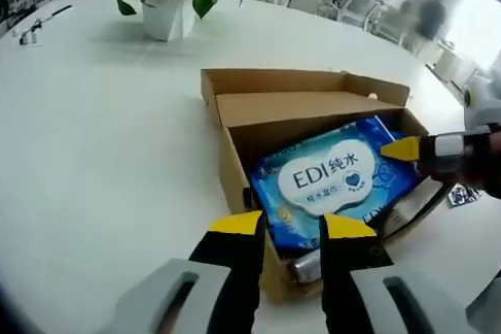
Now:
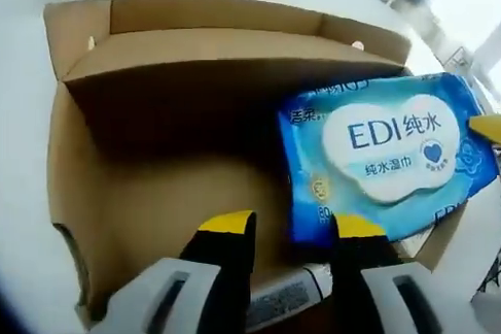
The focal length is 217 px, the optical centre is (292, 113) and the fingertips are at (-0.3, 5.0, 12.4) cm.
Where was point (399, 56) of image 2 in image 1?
[400, 99]
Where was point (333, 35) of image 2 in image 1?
[355, 90]
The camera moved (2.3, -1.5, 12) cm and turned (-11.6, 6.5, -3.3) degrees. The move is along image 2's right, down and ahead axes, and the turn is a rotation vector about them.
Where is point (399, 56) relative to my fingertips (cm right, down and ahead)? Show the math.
Match in image 1: (400, 99)
Lens distortion: too large to triangulate
Depth ≈ 23.0 cm
Right of the camera ≈ 12.7 cm
Down from the camera ≈ -6.9 cm
From the fingertips = (right, down, depth) - fingertips = (12.7, -6.9, 23.0) - (-0.3, 5.0, 12.4) = (13.0, -11.9, 10.6) cm
Between the fingers? no
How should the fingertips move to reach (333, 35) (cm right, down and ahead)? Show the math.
Match in image 1: (355, 90)
Lens distortion: too large to triangulate
Depth ≈ 30.1 cm
Right of the camera ≈ 6.0 cm
Down from the camera ≈ -11.5 cm
From the fingertips = (right, down, depth) - fingertips = (6.0, -11.5, 30.1) - (-0.3, 5.0, 12.4) = (6.3, -16.5, 17.7) cm
Between the fingers? no
